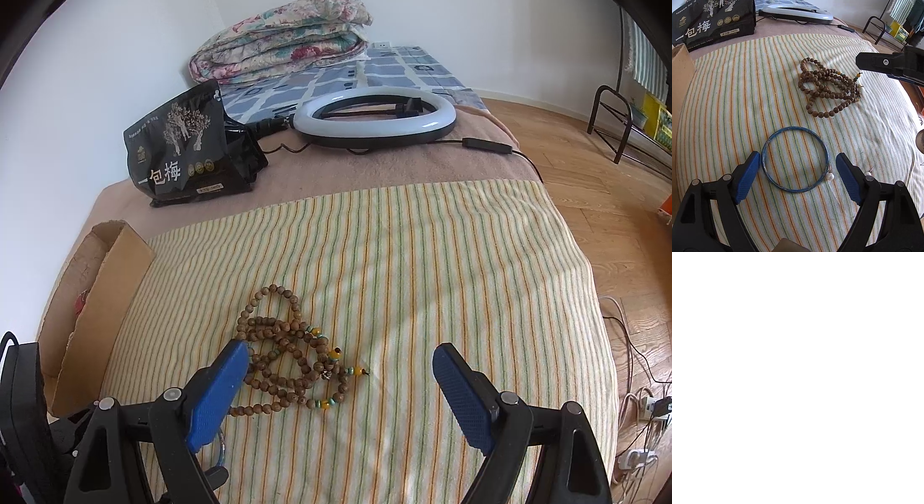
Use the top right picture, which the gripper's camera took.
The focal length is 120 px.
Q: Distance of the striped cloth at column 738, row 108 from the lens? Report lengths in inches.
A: 5.0 in.
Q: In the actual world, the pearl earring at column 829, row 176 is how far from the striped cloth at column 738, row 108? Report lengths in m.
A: 0.127 m.
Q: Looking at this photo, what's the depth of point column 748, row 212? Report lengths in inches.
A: 3.6 in.
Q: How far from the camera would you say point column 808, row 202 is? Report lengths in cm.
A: 10.5 cm.
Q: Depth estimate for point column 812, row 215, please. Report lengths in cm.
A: 9.9 cm.
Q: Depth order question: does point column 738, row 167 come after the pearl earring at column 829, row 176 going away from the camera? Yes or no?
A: No.
